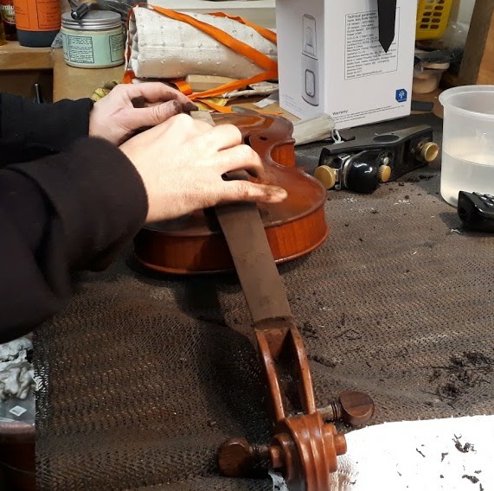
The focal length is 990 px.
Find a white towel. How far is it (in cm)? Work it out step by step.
Position in the image: (189, 47)
Opposite edges: (127, 41), (276, 55)
Span in pixels = √((276 - 127)² + (55 - 41)²) = 150 px
Real span ≈ 22.8 cm
Distance = focal length × real span / span in pixels = 990 × 22.8 / 150 = 150.5 cm
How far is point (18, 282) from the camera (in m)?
0.77
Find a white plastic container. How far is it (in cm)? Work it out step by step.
Position in the image: (93, 40)
Opposite edges: (61, 39), (124, 41)
Span in pixels = √((124 - 61)² + (41 - 39)²) = 63 px
Real span ≈ 10.7 cm
Distance = focal length × real span / span in pixels = 990 × 10.7 / 63 = 168.1 cm
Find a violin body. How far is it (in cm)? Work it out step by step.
Position in the image: (278, 218)
Opposite edges: (153, 270), (302, 171)
Span in pixels = √((302 - 153)² + (270 - 171)²) = 179 px
Real span ≈ 17.7 cm
Distance = focal length × real span / span in pixels = 990 × 17.7 / 179 = 97.9 cm
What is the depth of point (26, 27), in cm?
188.5
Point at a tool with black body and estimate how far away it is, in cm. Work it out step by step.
Position in the image: (375, 159)
Opposite edges: (314, 175), (436, 143)
Span in pixels = √((436 - 314)² + (175 - 143)²) = 126 px
Real span ≈ 15.3 cm
Distance = focal length × real span / span in pixels = 990 × 15.3 / 126 = 120.2 cm
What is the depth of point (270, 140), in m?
1.15
